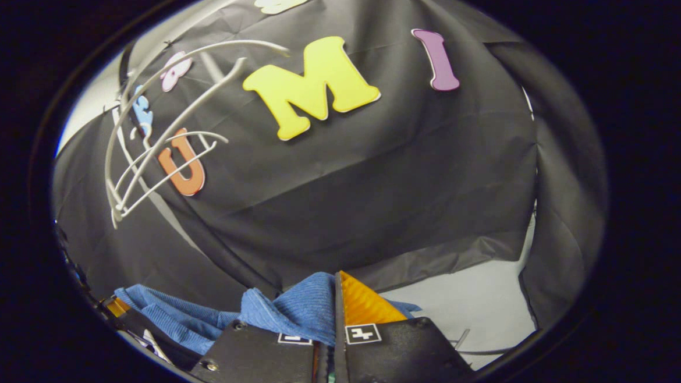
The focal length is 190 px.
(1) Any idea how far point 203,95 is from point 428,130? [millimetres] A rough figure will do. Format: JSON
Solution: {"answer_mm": 790}
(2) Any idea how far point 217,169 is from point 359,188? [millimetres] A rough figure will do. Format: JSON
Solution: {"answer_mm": 534}
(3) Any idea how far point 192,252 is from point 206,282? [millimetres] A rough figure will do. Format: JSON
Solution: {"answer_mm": 197}
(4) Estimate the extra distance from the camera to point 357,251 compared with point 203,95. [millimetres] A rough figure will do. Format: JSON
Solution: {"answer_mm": 345}
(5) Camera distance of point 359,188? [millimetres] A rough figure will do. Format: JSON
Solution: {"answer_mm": 625}
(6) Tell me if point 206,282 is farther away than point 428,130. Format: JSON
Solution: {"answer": true}
